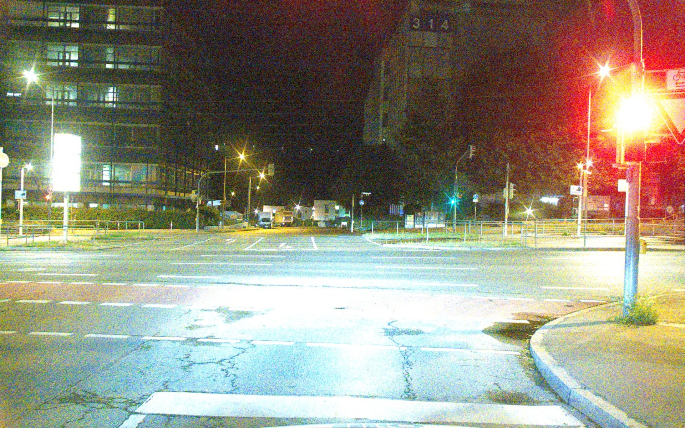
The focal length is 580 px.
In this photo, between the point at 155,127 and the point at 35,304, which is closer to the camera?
the point at 35,304

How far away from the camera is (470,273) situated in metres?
15.6

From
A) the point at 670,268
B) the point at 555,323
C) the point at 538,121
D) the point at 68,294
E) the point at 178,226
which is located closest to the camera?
the point at 555,323

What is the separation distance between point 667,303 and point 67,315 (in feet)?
32.7

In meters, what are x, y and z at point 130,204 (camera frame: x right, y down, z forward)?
(-22.77, -0.57, 60.30)

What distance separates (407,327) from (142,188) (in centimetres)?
5554

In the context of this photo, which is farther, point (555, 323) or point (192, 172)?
point (192, 172)

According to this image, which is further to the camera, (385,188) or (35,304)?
(385,188)

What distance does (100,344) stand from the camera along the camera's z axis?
6.62 metres

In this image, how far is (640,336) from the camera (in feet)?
24.1

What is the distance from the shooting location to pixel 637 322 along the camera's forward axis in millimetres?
8546

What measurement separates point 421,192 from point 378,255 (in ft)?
108

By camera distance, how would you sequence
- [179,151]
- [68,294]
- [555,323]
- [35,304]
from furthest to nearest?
[179,151]
[68,294]
[35,304]
[555,323]

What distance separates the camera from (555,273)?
15.9m

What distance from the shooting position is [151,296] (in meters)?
10.4

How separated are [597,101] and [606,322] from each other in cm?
4680

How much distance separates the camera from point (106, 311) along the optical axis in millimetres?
8771

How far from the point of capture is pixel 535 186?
52575 mm

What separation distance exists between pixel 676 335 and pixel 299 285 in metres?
7.48

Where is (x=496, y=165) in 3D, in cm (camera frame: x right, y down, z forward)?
(1607, -466, 6250)

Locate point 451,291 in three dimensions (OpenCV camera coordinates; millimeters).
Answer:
(2162, 1628, 12078)

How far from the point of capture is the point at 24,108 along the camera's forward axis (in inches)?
2316

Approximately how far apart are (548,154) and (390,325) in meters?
46.4
